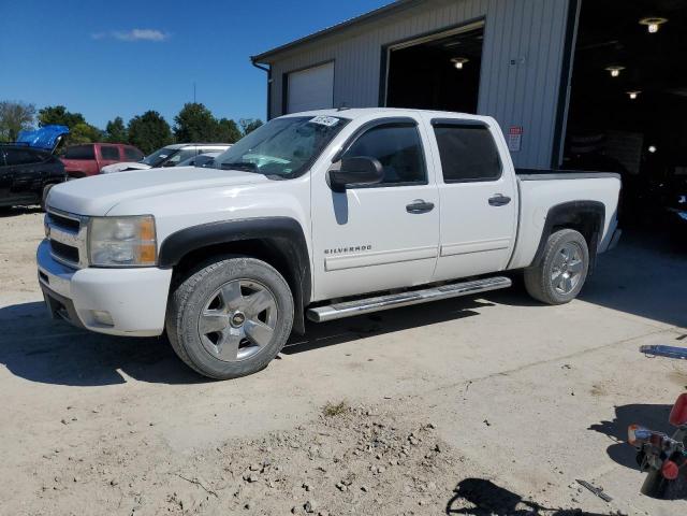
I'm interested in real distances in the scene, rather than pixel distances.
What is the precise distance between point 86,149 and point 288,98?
7032 millimetres

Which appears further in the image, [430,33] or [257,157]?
[430,33]

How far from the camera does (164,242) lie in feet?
11.5

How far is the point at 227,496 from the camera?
104 inches

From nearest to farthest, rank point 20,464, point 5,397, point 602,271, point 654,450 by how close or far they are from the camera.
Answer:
1. point 654,450
2. point 20,464
3. point 5,397
4. point 602,271

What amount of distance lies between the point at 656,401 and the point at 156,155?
1327cm

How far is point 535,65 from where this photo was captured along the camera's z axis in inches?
356

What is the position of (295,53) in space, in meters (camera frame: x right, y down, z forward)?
(-1.40, -5.99, 16.45)

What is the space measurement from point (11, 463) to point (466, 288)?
12.1 feet

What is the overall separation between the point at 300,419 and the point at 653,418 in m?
2.27

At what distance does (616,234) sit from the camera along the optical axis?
6.74m

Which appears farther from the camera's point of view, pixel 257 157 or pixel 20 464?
pixel 257 157

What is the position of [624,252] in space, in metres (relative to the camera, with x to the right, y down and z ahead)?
(5.08, -0.11, 10.16)

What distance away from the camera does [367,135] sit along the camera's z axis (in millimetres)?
4504

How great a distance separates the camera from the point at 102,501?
8.53ft

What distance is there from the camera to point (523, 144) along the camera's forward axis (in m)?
9.41

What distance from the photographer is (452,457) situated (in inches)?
119

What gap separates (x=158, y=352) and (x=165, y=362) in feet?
0.81

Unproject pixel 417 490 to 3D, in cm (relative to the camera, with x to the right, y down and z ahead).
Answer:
(36, 113, 273)

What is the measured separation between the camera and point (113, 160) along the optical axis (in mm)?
18516

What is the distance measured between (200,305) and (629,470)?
2.69m

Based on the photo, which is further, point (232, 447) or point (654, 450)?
point (232, 447)

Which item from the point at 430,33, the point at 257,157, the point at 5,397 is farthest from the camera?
the point at 430,33
